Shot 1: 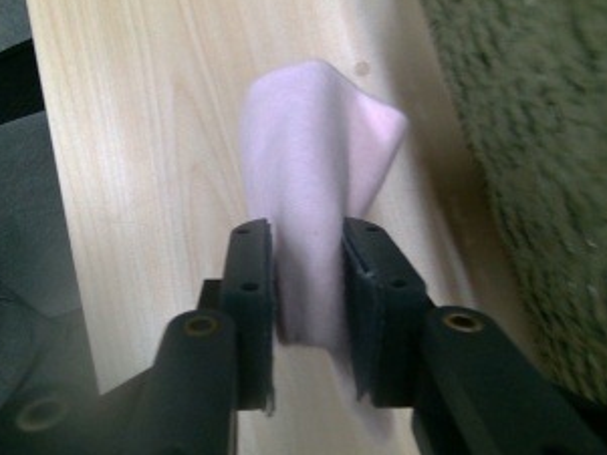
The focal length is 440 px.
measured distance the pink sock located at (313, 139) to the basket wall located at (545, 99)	6 cm.
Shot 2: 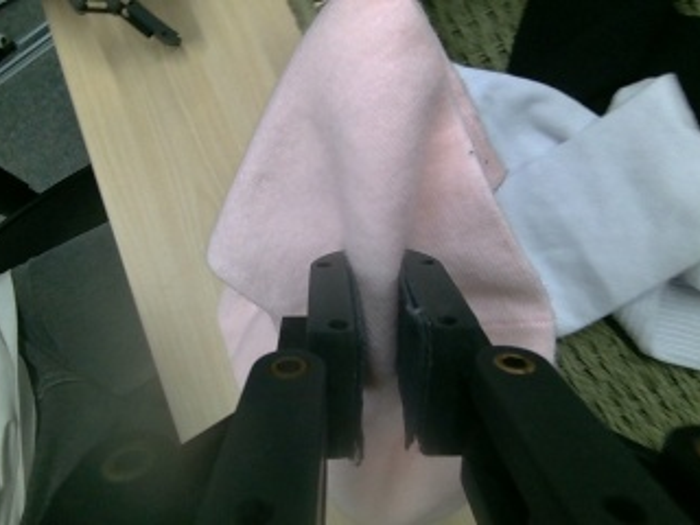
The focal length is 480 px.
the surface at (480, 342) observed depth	8 cm.
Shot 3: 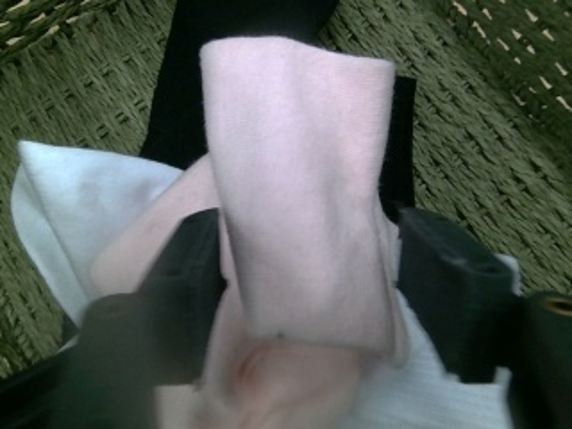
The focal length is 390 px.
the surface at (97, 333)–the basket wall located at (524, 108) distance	20 cm.
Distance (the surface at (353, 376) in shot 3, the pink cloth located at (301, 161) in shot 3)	8 cm.
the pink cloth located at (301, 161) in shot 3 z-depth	9 cm.
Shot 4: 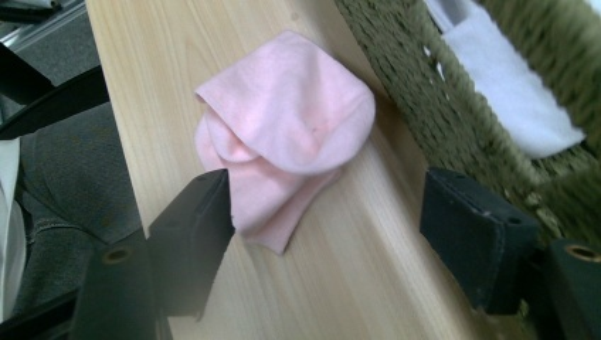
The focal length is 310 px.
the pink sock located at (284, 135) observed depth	16 cm.
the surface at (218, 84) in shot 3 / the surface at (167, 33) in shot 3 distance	13 cm.
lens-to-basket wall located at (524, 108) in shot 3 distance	18 cm.
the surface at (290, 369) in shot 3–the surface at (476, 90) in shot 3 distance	15 cm.
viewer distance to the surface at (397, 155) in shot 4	18 cm.
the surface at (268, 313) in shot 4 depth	18 cm.
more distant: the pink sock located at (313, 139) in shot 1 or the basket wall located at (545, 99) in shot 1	The pink sock.
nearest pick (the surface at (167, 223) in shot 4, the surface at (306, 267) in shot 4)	The surface at (167, 223) in shot 4.
